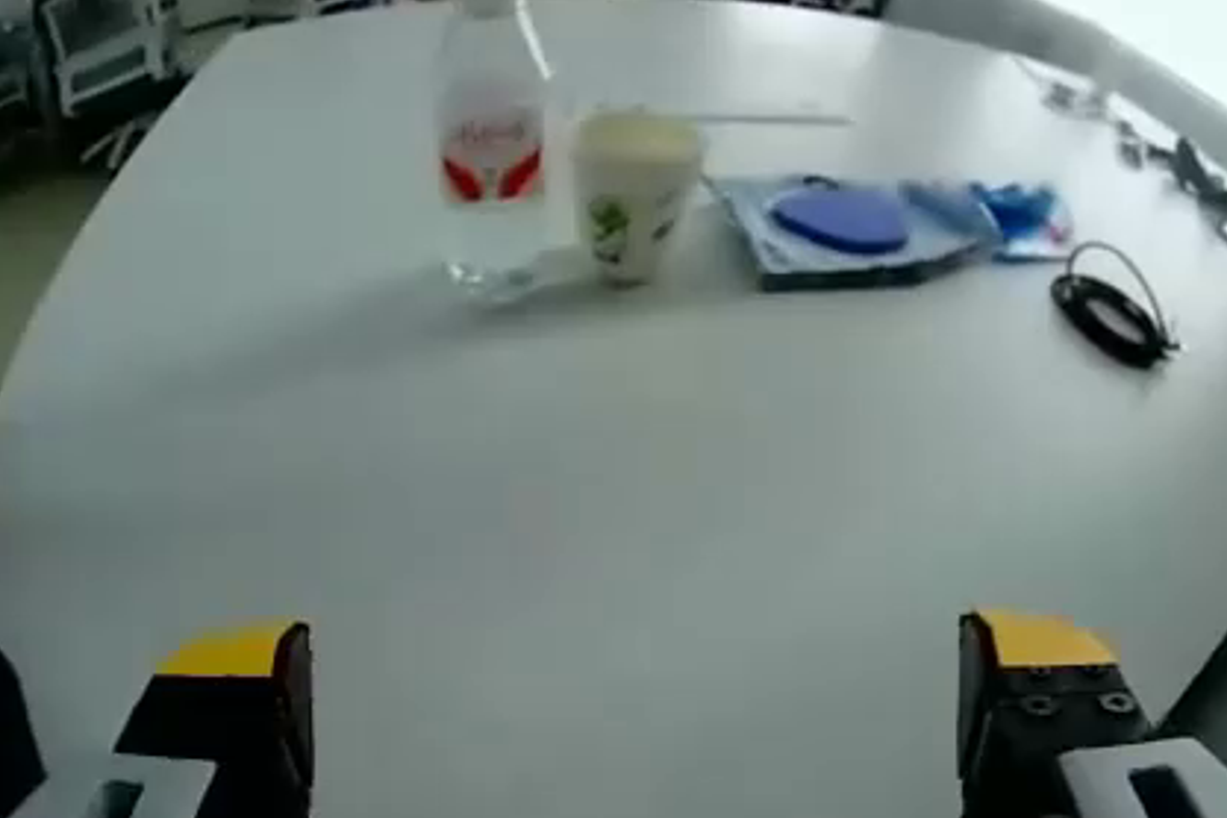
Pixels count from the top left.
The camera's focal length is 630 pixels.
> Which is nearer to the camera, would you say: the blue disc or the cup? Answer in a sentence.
It looks like the cup is nearer.
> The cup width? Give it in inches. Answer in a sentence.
It measures about 2.2 in.
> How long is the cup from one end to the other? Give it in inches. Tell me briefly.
close to 3.8 in
